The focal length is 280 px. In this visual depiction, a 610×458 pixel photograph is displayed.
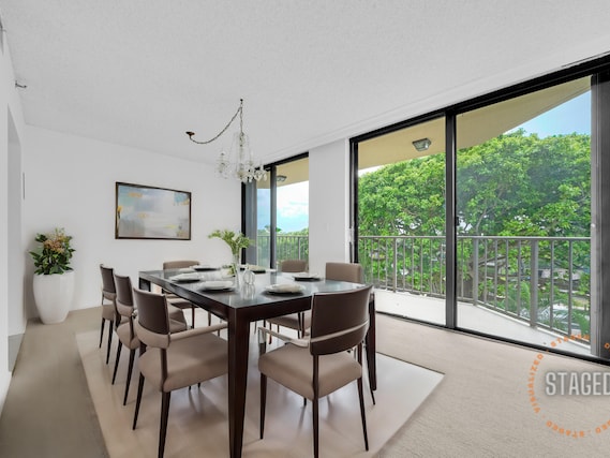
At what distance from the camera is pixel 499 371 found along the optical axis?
7.10 ft

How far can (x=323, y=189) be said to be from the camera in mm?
4321

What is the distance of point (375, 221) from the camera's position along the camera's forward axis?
16.0 ft

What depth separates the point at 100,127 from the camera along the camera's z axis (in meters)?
3.76

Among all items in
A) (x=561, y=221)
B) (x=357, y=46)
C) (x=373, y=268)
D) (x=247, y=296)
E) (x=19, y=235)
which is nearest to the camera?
(x=247, y=296)

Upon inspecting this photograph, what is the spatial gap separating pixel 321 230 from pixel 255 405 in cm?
285

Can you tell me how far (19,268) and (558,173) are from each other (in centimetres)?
551

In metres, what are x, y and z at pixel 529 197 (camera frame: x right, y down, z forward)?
(2.16, -0.30, 2.66)

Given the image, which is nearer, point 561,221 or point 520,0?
point 520,0

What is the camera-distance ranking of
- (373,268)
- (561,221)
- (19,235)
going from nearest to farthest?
(561,221) → (19,235) → (373,268)

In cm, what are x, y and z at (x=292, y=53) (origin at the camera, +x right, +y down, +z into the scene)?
(-10, -140, 223)

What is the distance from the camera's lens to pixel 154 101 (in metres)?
3.02

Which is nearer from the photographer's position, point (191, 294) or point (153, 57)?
point (191, 294)

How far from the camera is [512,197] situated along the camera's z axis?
2753 mm

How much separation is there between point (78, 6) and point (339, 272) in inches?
108

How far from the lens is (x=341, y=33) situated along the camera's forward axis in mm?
2010

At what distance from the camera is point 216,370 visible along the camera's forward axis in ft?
5.01

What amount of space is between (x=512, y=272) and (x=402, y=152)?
7.53ft

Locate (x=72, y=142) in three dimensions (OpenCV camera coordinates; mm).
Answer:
(-3314, -1238, 4034)

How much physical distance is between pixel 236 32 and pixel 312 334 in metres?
2.09

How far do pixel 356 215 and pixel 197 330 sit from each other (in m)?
2.96

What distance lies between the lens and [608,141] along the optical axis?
7.34 ft

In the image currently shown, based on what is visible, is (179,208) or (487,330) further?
(179,208)
